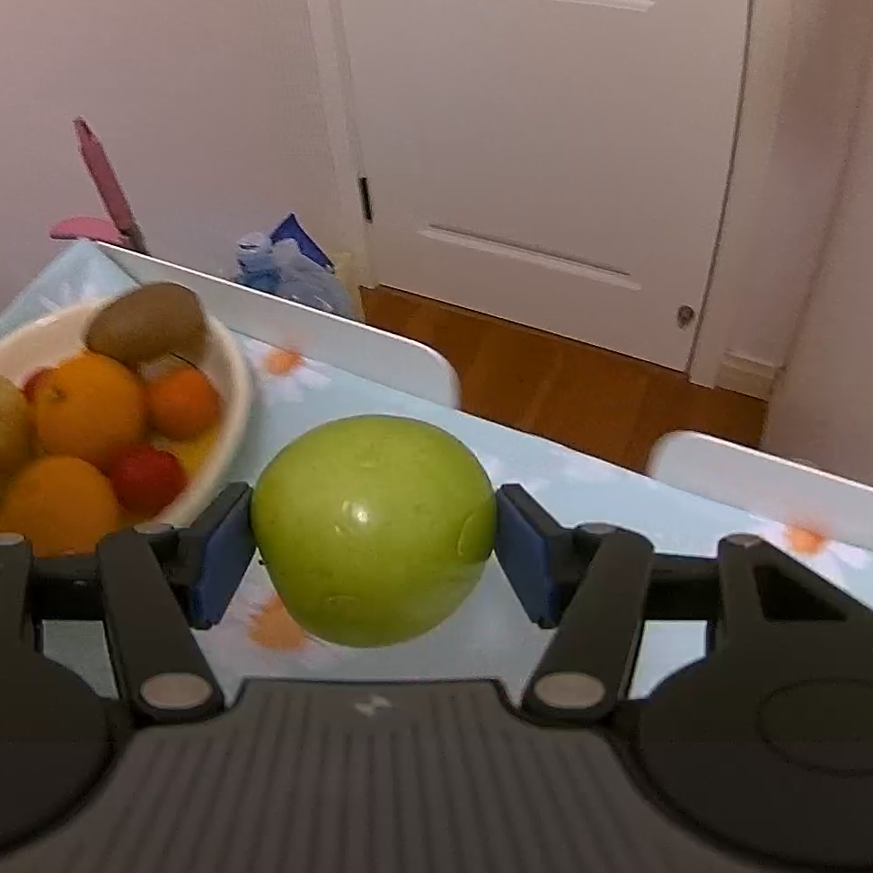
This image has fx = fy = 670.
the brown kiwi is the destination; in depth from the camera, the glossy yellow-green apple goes farther
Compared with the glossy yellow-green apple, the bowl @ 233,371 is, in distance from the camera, farther.
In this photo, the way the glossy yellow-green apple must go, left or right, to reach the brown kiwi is left.
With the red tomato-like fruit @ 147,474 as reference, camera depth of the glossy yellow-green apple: closer.
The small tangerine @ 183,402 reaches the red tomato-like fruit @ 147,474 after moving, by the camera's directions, 0.010 m to the left, 0.031 m down and 0.031 m back.
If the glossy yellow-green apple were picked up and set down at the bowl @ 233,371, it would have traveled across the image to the left.
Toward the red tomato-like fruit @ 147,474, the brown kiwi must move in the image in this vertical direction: down.
